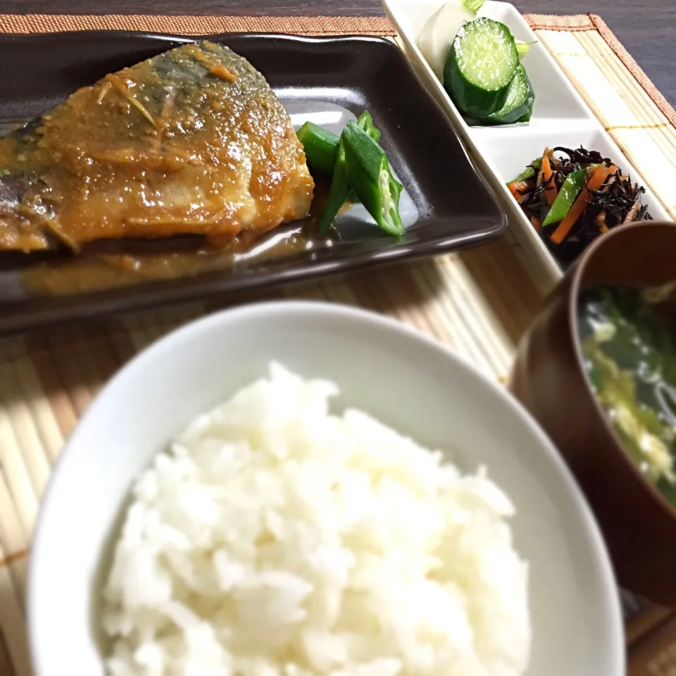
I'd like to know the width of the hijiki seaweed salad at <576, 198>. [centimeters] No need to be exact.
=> 5 centimeters wide.
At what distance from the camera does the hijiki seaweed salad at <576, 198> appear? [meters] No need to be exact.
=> Approximately 0.37 meters.
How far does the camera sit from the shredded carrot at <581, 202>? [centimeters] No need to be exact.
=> It's roughly 37 centimeters from the lens.
